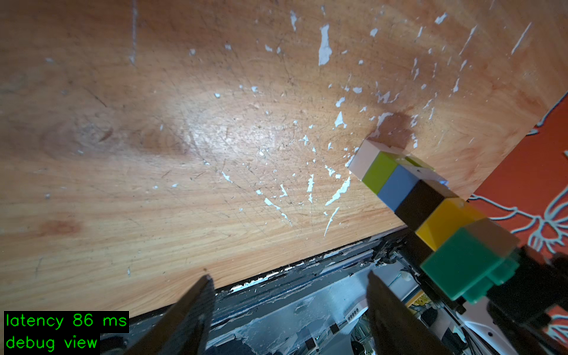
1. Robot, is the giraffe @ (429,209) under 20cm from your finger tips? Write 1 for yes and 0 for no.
1
